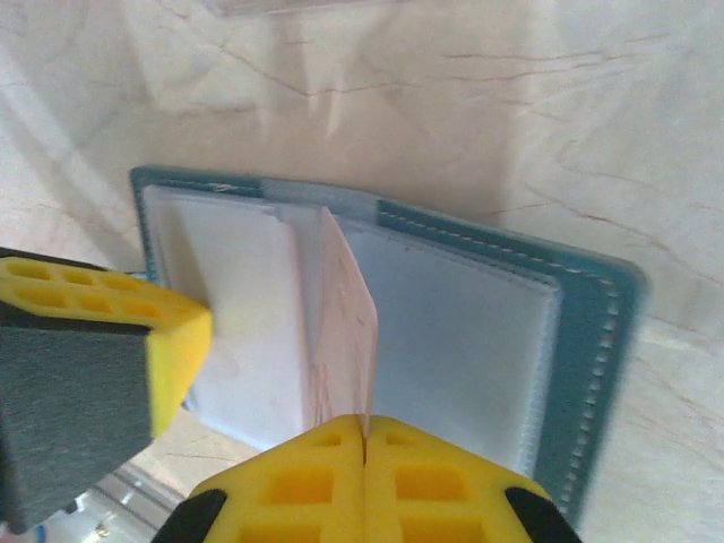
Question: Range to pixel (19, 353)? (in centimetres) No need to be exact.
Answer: 9

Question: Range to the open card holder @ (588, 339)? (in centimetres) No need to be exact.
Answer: 10

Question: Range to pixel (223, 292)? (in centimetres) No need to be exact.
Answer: 14

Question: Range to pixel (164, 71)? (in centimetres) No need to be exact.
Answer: 13

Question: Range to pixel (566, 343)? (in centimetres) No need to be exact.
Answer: 10

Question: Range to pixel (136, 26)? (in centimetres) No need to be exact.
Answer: 13

